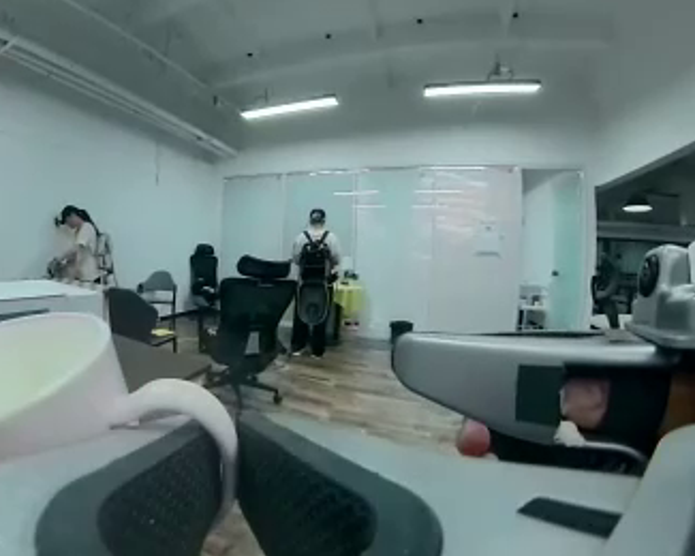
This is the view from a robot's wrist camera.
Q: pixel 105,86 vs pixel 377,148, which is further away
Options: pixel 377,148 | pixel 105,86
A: pixel 377,148
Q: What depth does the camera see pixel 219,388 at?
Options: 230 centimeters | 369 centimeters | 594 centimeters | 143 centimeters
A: 230 centimeters
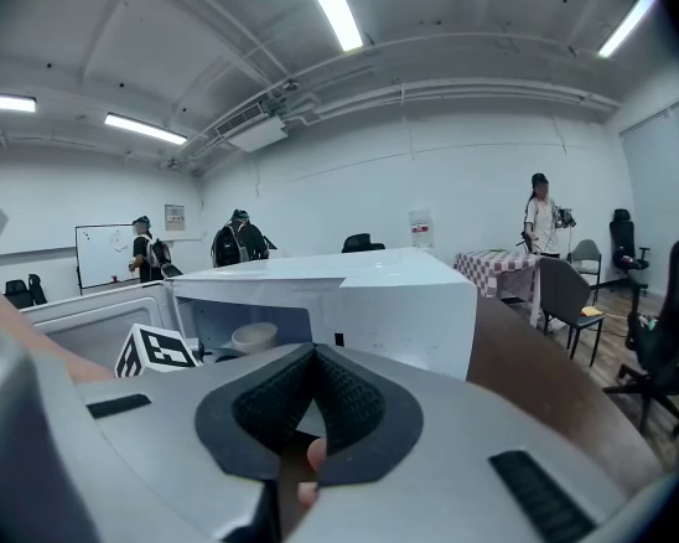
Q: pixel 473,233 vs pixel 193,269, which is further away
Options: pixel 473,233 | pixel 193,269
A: pixel 193,269
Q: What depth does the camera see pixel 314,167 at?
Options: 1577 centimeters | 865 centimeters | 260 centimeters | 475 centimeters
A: 260 centimeters
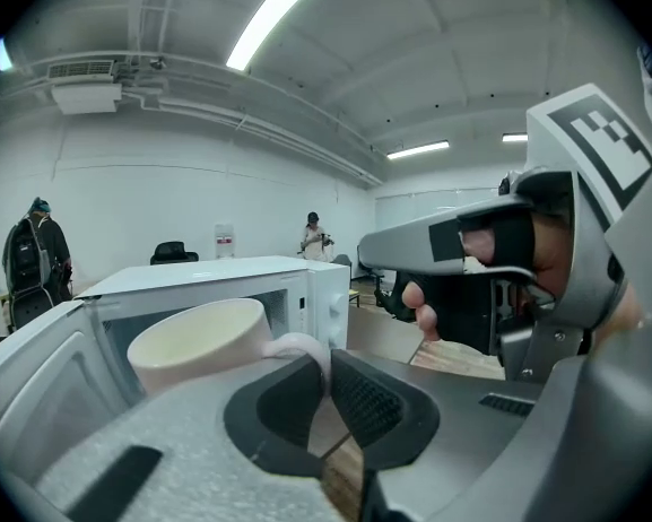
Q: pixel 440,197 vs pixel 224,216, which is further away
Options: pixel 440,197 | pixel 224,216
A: pixel 440,197
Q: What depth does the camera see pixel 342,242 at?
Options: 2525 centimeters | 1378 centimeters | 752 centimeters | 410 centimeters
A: 410 centimeters
